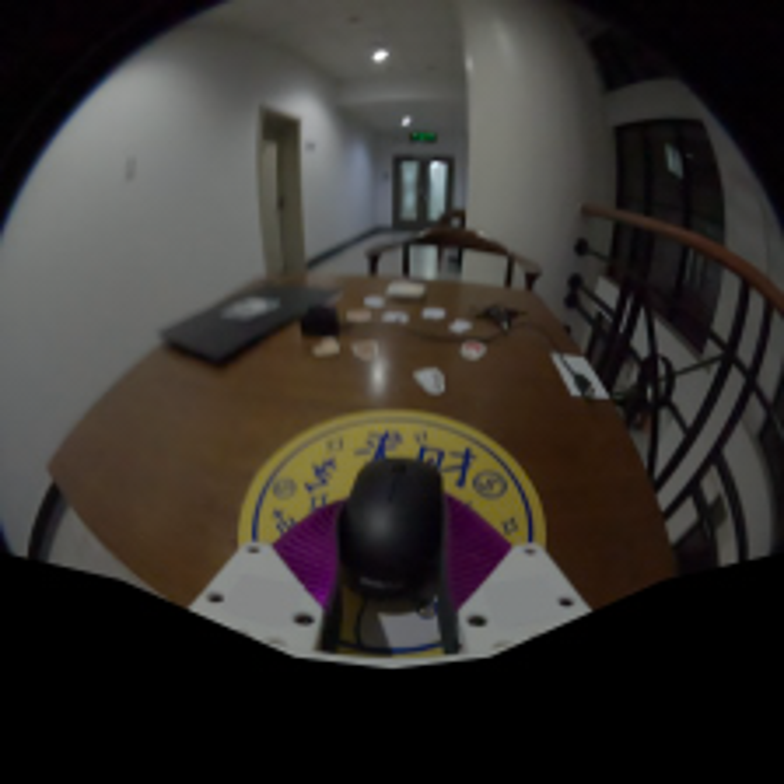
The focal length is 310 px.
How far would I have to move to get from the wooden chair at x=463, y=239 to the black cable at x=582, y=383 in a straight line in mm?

1106 mm.

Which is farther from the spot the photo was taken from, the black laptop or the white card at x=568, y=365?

The black laptop.

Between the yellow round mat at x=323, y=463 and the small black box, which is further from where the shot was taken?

The small black box.

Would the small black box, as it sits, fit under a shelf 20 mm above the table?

No.

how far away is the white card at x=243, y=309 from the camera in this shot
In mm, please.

504 mm.

